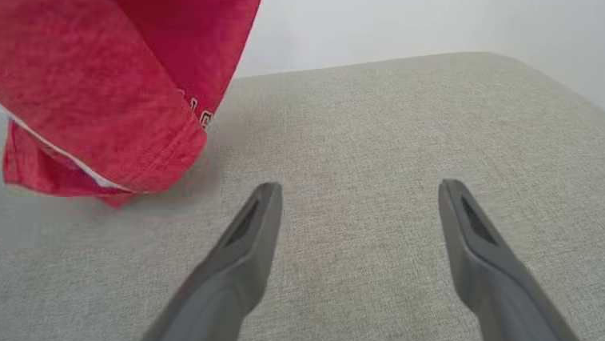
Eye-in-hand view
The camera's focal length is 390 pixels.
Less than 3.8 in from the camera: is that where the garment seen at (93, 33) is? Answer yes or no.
no
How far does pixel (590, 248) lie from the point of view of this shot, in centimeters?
20.6 cm
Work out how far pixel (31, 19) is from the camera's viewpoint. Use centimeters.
19.8 cm
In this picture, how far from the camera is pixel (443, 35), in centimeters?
68.6 cm
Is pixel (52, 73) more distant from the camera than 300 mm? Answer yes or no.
no
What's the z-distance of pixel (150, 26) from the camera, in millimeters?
231 mm
